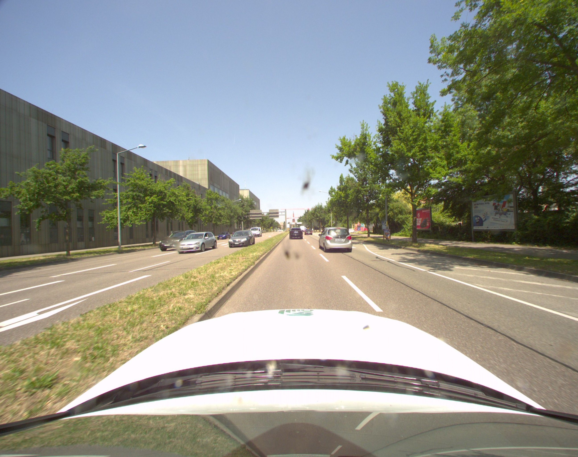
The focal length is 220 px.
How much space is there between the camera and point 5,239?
17.9 metres

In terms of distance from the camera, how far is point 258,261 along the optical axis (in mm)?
9054

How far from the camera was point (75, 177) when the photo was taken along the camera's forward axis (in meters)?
16.5

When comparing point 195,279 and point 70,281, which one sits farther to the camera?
point 70,281

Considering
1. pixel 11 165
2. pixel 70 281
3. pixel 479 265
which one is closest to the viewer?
pixel 70 281

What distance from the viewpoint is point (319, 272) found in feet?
24.1

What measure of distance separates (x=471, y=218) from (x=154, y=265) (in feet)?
79.9

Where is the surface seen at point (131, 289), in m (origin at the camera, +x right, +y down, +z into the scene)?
(-4.23, 1.60, 5.65)

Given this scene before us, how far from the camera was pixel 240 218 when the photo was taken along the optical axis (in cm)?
6727

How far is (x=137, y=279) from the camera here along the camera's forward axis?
6.92m

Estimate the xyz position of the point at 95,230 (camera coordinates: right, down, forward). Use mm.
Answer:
(-23733, 382, 25998)

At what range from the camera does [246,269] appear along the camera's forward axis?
285 inches

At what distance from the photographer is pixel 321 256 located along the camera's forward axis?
1150 cm

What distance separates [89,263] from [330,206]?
31499mm

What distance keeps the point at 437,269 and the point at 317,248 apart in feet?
28.9

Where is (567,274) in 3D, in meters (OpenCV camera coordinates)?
(7.64, 1.29, 6.03)

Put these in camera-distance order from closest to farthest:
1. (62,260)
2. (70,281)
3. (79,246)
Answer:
(70,281), (62,260), (79,246)

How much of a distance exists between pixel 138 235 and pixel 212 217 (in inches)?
532

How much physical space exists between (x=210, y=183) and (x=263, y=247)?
55.2 metres

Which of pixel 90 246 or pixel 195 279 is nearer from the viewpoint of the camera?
pixel 195 279

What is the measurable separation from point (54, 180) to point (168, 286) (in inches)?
768

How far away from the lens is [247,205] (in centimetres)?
7415

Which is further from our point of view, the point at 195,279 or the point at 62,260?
the point at 62,260
